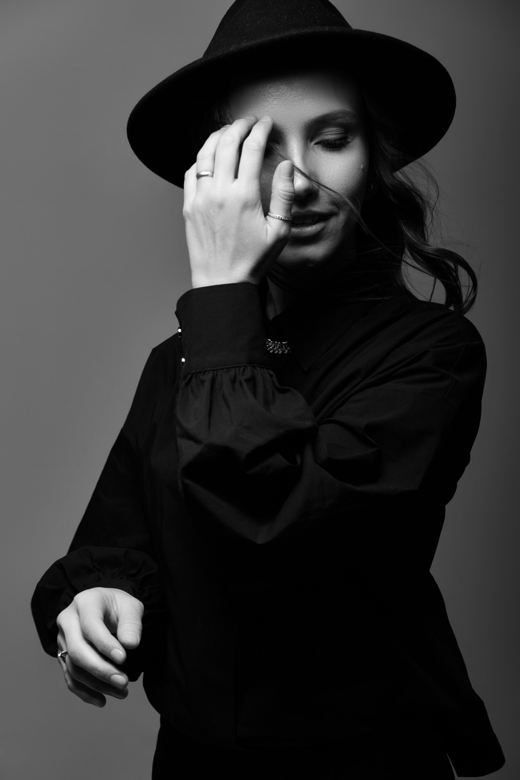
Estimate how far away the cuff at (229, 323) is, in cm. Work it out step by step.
Endpoints: (217, 285), (226, 367)
Actual size ≈ 7.5 cm
Size in pixels = √((226 − 217)² + (367 − 285)²) = 82 px
Focal length ≈ 1150 px
Depth = focal length × actual size ÷ size in pixels = 1150 × 7.5 ÷ 82 = 105.2 cm
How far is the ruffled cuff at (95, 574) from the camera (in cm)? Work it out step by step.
Endpoints: (32, 612), (159, 574)
Actual size ≈ 12.9 cm
Size in pixels = √((159 − 32)² + (612 − 574)²) = 133 px
Depth = focal length × actual size ÷ size in pixels = 1150 × 12.9 ÷ 133 = 111.5 cm
